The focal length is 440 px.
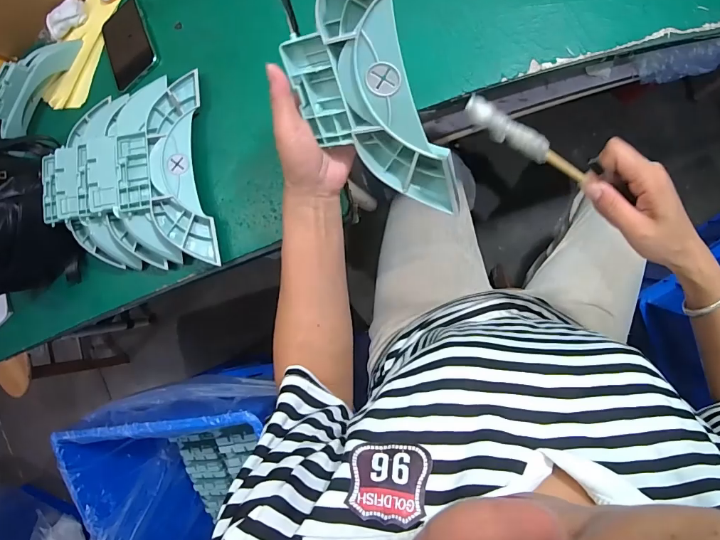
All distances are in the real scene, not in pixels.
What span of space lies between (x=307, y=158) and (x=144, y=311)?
1.24 metres

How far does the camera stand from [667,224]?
27.4 cm

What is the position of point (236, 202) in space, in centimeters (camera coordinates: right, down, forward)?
(-15.0, -8.1, 51.3)

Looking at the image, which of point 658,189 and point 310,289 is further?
point 310,289

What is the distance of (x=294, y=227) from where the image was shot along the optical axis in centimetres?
39.5

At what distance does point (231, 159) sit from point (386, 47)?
10.98 inches

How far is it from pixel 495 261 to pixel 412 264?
1.815 feet

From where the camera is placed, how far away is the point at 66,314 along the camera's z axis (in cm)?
58.5

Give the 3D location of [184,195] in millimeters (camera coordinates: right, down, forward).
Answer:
(-211, -88, 491)

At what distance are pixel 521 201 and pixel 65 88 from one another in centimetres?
111.5

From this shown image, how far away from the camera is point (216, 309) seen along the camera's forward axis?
54.94 inches

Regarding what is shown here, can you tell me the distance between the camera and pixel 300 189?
1.227 feet

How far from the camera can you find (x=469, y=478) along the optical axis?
0.23 meters

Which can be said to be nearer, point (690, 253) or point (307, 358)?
point (690, 253)

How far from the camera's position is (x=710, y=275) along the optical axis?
279mm

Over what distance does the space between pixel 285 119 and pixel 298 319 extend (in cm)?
18.4

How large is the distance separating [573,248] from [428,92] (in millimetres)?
357

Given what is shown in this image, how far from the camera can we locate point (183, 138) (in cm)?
49.7

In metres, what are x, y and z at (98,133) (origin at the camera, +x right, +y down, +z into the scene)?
(-0.347, -0.178, 0.483)

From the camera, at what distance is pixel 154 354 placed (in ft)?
4.77
